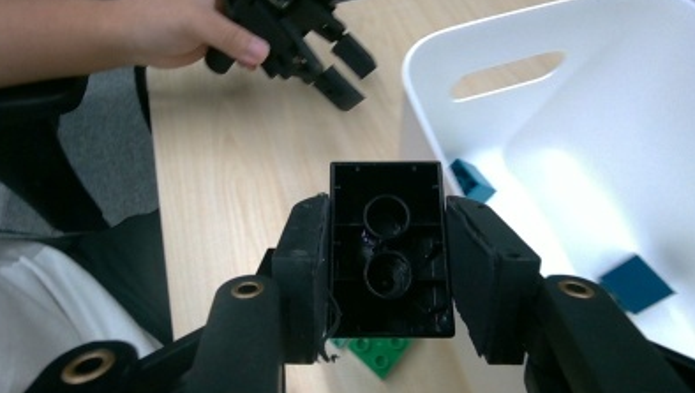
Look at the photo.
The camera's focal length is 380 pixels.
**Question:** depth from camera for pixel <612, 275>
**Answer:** It's roughly 10.4in from the lens.

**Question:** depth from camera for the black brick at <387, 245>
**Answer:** It's roughly 4.0in from the lens.

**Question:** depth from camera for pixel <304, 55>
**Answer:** It's roughly 11.4in from the lens.

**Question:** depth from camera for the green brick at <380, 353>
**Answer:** It's roughly 9.8in from the lens.

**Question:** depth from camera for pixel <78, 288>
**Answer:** It's roughly 13.2in from the lens.

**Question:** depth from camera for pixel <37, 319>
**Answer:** It's roughly 11.1in from the lens.

